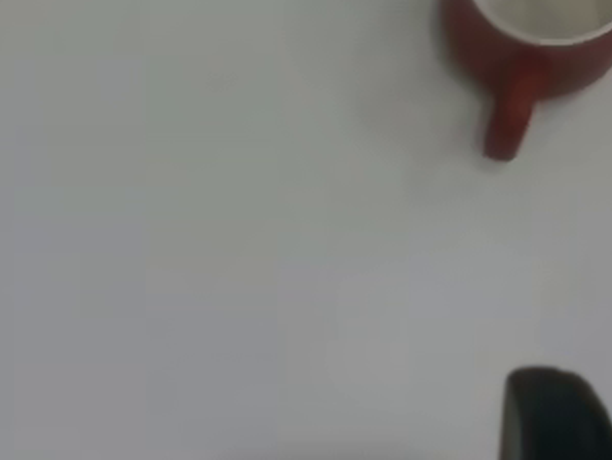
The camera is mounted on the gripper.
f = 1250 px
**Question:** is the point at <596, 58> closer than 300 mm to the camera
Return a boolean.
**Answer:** False

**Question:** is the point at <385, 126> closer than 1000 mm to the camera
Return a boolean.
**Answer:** True

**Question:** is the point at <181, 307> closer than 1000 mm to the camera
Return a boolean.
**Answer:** True

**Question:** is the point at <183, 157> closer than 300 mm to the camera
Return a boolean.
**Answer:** False

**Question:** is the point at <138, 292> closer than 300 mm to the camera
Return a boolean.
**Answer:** False

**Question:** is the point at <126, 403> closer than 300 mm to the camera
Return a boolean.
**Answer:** False

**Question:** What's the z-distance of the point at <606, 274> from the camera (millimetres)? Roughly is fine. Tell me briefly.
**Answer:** Roughly 618 mm from the viewpoint.

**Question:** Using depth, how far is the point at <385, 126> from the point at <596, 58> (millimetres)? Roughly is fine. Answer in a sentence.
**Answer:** I get 119 mm.

